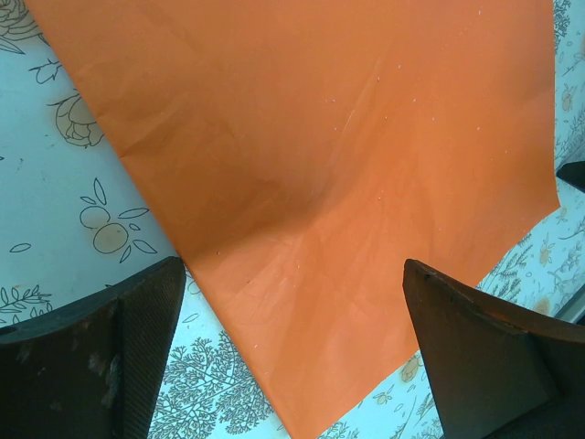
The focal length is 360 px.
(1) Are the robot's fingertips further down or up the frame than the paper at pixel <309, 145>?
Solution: The robot's fingertips are further down in the frame.
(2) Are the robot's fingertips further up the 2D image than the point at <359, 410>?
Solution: Yes.
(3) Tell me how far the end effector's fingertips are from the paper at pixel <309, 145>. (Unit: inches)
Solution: Looks like 2.3 inches.
